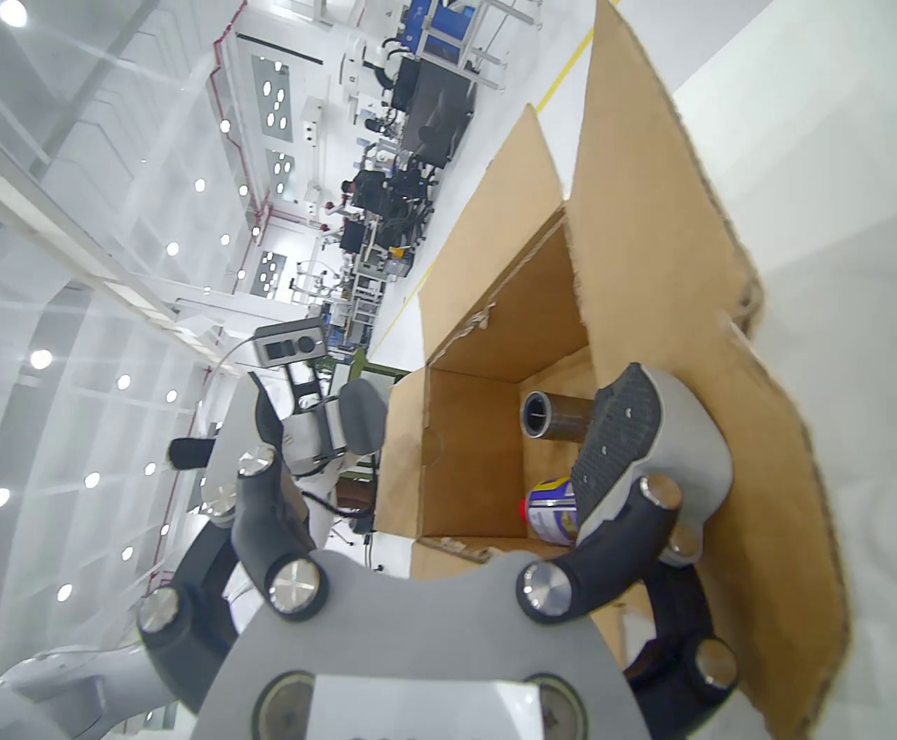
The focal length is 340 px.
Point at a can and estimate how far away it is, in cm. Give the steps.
Position in the image: (550, 509)
Endpoints: (545, 481), (554, 544)
Size in the image = √((554 − 545)² + (544 − 481)²) = 64 px
Real size ≈ 5.9 cm
Distance from the camera = focal length × real size / size in the image = 340 × 5.9 / 64 = 31.3 cm
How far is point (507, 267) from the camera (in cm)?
28.8
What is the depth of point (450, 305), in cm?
41.0
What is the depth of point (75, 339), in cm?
403.5
